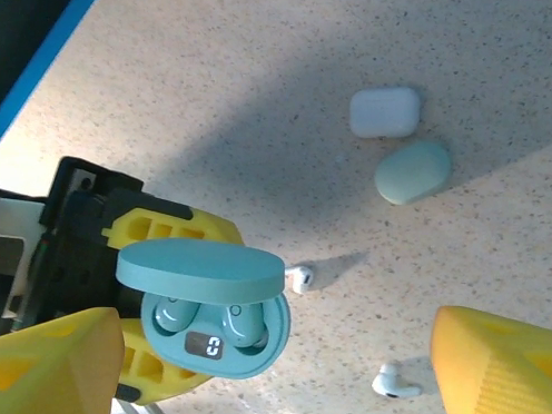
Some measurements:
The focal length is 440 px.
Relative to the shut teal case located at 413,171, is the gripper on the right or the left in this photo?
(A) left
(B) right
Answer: A
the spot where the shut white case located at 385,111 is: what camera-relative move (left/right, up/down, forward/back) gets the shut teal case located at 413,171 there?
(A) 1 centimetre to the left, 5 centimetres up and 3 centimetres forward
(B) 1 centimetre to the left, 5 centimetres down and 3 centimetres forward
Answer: A
